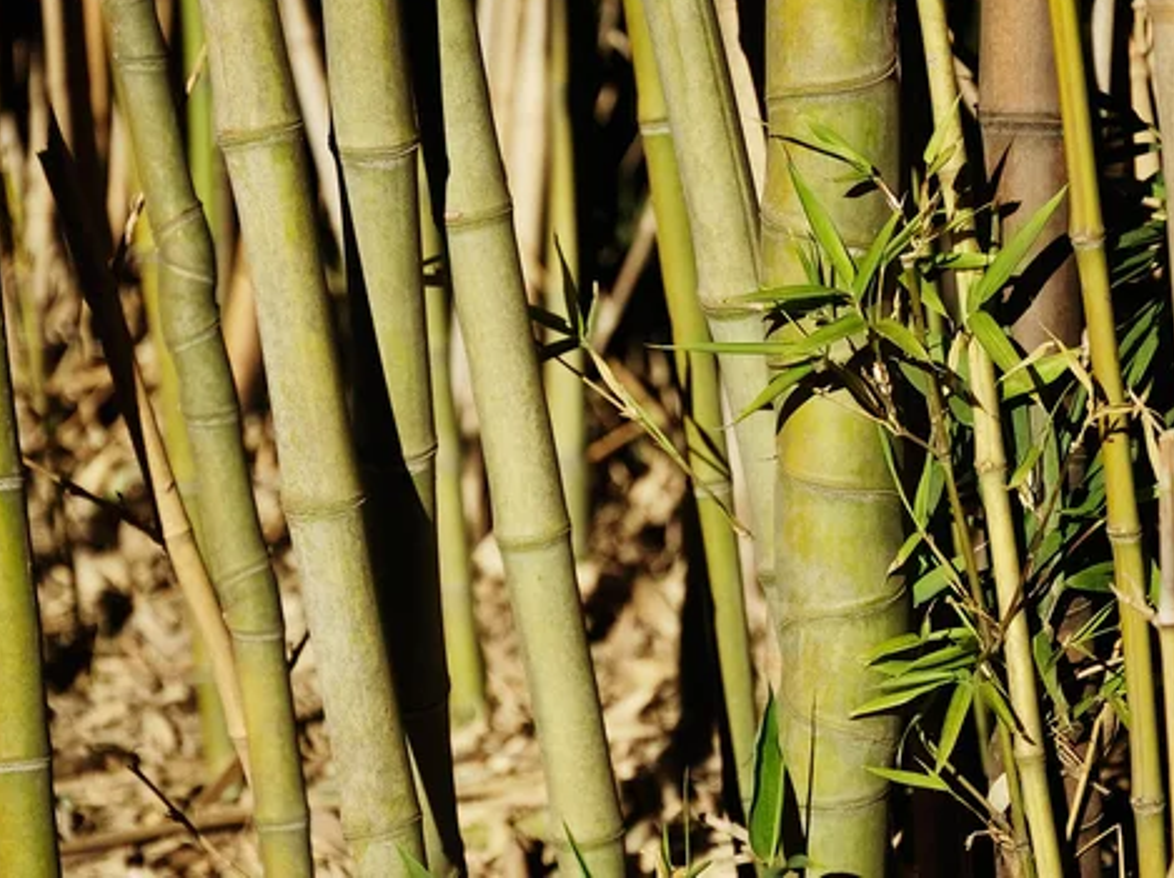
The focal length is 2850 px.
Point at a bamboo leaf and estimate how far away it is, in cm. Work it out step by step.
Location: (1012, 253)
Edges: (969, 308), (1065, 188)
Apparent span = sqrt((1065 - 969)**2 + (308 - 188)**2) = 154 px
Real span ~ 11.2 cm
Depth = focal length * real span / apparent span = 2850 * 11.2 / 154 = 207.3 cm
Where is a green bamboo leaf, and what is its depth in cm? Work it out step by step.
Location: (769, 786)
Edges: (764, 861), (772, 696)
Apparent span = sqrt((772 - 764)**2 + (861 - 696)**2) = 165 px
Real span ~ 12.8 cm
Depth = focal length * real span / apparent span = 2850 * 12.8 / 165 = 221.1 cm
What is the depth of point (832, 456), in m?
2.182
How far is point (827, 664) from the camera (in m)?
2.234
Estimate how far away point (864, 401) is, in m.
2.143
